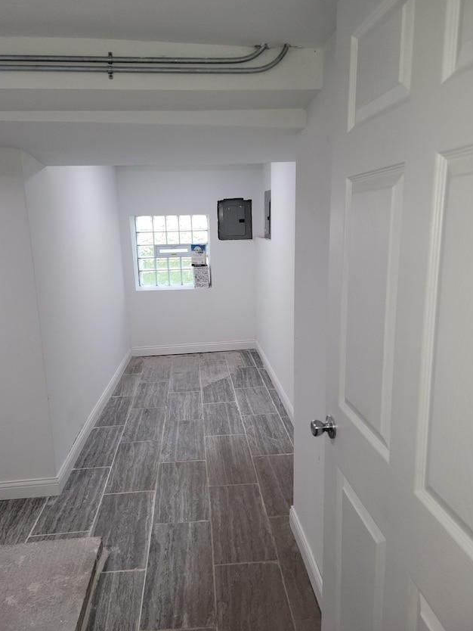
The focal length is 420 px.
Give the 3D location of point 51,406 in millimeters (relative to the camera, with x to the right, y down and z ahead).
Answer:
(-1116, 550, 2554)

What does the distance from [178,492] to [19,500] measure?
3.17ft

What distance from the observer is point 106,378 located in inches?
158

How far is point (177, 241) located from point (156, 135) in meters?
3.41

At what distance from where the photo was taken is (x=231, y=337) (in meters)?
5.38

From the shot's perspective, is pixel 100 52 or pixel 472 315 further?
pixel 100 52

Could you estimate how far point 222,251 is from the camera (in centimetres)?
510

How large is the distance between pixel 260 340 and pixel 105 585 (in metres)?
3.40

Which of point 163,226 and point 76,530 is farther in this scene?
point 163,226

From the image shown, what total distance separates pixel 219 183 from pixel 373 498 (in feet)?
14.4

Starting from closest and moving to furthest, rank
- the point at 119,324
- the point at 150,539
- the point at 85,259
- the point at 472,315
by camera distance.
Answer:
the point at 472,315 → the point at 150,539 → the point at 85,259 → the point at 119,324

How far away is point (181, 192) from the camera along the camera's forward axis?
16.2 feet

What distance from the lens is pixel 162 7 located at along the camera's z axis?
1.15m

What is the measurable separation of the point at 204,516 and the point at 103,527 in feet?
1.84

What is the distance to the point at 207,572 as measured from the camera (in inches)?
80.5

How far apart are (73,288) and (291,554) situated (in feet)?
7.42

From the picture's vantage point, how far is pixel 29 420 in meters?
2.51

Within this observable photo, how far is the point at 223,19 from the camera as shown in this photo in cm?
122

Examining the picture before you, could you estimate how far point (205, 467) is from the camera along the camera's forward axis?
2.91 meters

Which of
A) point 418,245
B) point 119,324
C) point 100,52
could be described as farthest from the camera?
point 119,324

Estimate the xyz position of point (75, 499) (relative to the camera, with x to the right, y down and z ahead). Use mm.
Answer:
(-984, 1122, 2584)

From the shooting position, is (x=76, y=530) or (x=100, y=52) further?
(x=76, y=530)

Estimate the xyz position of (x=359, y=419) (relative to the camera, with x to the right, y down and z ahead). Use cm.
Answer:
(32, 27, 110)
